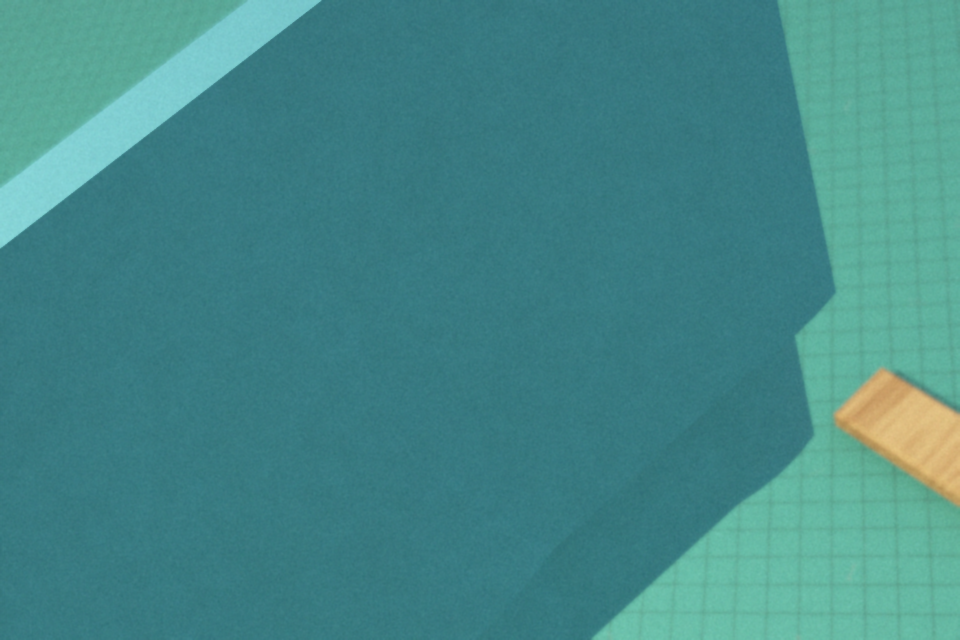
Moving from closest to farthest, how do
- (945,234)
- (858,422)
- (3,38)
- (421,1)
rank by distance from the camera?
(421,1)
(858,422)
(945,234)
(3,38)

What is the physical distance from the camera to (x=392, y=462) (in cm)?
26.0

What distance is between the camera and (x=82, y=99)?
89.0 centimetres

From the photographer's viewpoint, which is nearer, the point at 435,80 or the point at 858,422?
the point at 435,80

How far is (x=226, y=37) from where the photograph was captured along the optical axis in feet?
0.660

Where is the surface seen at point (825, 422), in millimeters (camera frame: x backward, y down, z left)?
(-580, 43, -145)

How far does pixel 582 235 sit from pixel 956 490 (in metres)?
0.323

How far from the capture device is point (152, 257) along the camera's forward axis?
206 millimetres

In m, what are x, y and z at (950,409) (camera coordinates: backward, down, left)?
(-0.555, 0.036, -0.188)

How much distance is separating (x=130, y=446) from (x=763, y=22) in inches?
5.66

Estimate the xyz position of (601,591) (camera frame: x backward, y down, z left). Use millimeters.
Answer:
(-374, 73, -33)

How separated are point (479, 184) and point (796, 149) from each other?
87 mm

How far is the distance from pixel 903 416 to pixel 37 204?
1.431 ft

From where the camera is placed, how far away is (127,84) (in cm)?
88.6

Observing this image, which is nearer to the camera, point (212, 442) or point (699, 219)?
point (212, 442)

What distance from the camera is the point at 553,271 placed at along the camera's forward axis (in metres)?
0.264

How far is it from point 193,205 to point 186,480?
0.051 meters

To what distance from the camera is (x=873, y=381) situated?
57.2cm

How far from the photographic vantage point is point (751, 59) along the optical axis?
0.272 m

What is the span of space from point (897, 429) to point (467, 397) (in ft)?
1.101

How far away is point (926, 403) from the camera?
21.97 inches

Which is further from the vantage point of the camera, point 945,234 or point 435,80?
point 945,234

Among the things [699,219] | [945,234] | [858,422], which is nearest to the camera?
[699,219]
